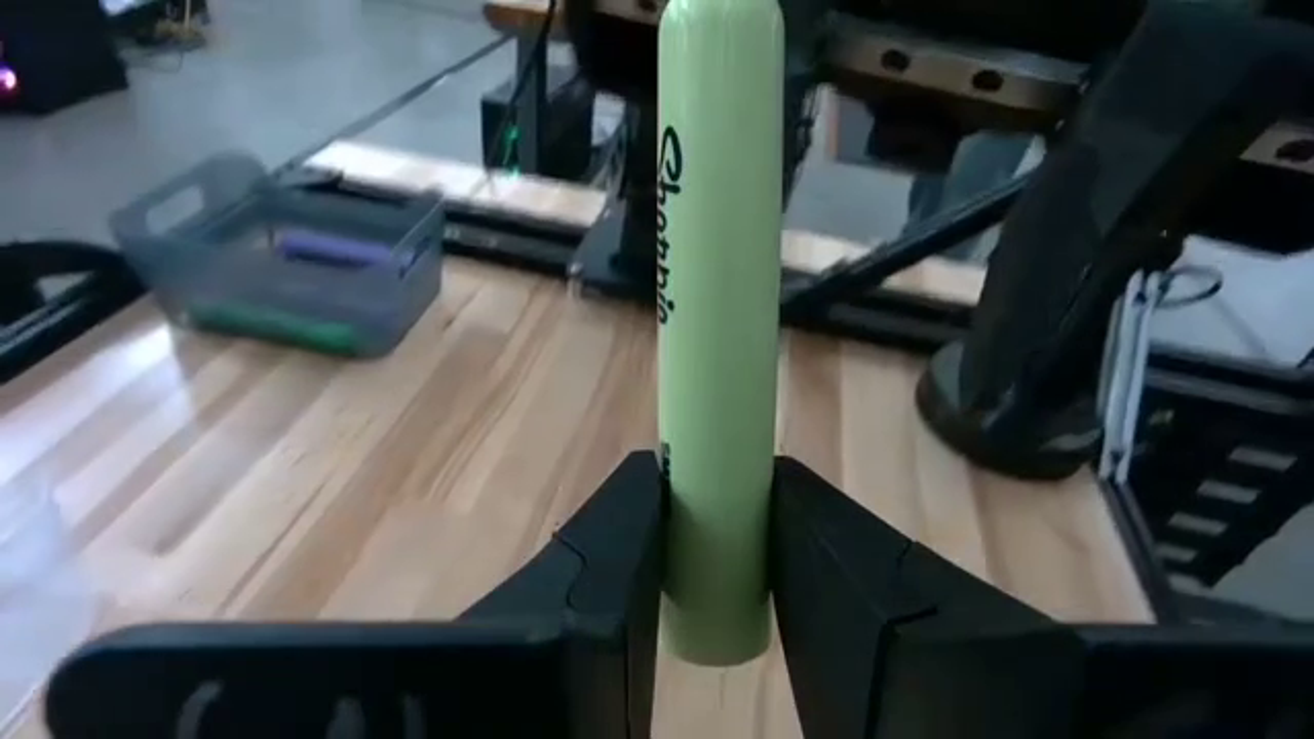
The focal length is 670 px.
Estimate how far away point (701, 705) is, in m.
0.32
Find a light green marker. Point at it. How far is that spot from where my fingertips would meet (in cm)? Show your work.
Where the fingertips would meet: pixel (723, 492), depth ≈ 11.0 cm
Light green marker: pixel (723, 33), depth ≈ 8.1 cm
Forward = object depth − fingertip depth = 8.1 − 11.0 = -2.9 cm
Right of the fingertips ≈ -0.2 cm
Down from the fingertips ≈ -6.1 cm
Straight-line distance = √(forward² + right² + down²) = √((-2.9)² + (-0.2)² + (-6.1)²) = 6.8 cm
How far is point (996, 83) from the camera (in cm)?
14.3
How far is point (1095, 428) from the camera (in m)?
0.47
